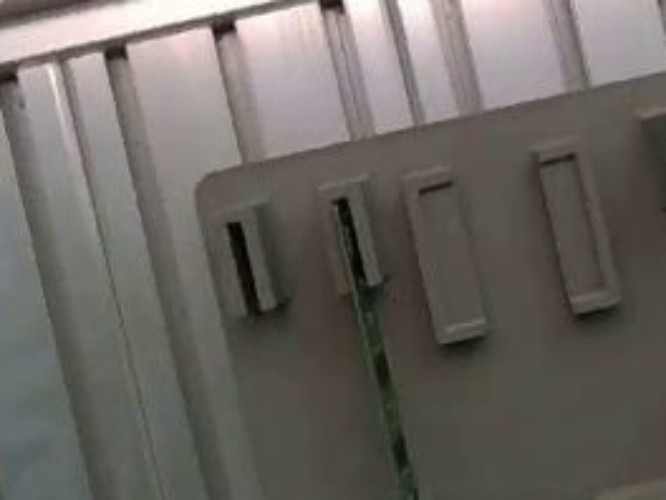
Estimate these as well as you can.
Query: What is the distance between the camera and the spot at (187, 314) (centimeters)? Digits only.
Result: 37.0
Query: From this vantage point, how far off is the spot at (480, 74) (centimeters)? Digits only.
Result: 35.2
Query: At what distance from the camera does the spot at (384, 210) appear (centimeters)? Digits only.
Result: 34.9
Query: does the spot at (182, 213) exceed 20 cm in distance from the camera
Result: Yes.
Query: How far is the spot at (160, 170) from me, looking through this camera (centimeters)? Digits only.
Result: 36.7
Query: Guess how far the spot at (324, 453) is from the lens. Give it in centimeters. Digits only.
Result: 36.1
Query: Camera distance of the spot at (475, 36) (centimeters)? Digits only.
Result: 35.2
